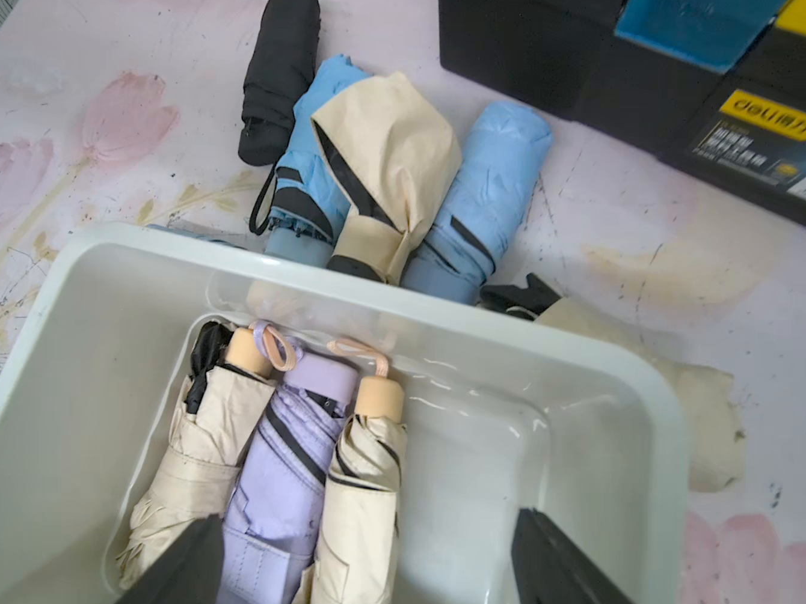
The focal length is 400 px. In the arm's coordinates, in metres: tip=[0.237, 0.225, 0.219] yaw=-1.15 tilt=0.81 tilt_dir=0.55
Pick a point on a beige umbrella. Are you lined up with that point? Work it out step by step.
Beige umbrella: pixel (357, 515)
Spot straight below the gripper: (402, 491)
Gap right in the image ~ -0.025 m
Gap up in the image ~ -0.011 m
Image right, in the arm's axes = (cos(yaw), sin(yaw)) = (cos(-1.15), sin(-1.15)) = (0.408, -0.913)
Image up, in the arm's axes = (-sin(yaw), cos(yaw)) = (0.913, 0.408)
Move = gap right * image right + gap up * image up = -0.025 * (0.408, -0.913) + (-0.011) * (0.913, 0.408) = (-0.020, 0.018) m
New position = tip + move = (0.237, 0.225) + (-0.020, 0.018) = (0.217, 0.243) m
Distance to move = sqrt((-0.020)**2 + 0.018**2) = 0.027 m
Lined up (within 0.02 m)? 0.027 >= 0.02, so no
